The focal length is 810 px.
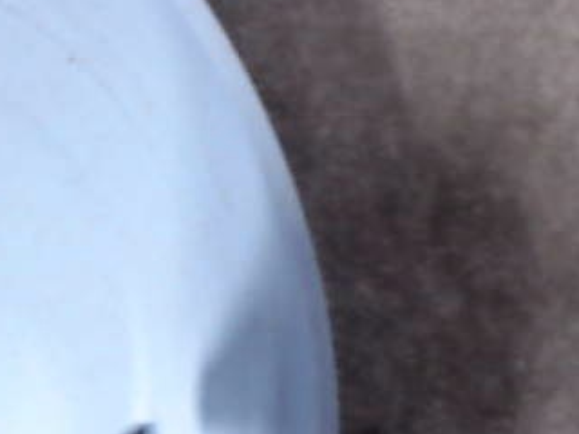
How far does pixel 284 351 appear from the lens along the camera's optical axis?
0.431 ft

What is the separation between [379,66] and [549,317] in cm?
4.6

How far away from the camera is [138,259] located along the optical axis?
0.137 m

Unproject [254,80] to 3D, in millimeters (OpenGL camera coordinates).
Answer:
(-6, 22, -136)

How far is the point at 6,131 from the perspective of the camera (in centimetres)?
14.1

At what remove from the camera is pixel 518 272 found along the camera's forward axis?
123 mm

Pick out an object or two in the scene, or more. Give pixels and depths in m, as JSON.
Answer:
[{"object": "table", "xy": [511, 272], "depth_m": 0.124}]

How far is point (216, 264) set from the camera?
0.134 metres

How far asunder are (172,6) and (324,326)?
0.188 feet

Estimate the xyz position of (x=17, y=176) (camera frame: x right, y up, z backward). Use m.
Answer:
(-0.047, 0.007, -0.141)

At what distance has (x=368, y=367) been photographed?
0.132 m

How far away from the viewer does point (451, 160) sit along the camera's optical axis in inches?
4.94

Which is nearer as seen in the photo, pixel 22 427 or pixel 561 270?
pixel 561 270

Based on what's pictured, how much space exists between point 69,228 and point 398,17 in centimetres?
6.4

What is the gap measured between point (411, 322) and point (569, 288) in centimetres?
2.4

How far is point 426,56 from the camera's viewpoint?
0.413ft
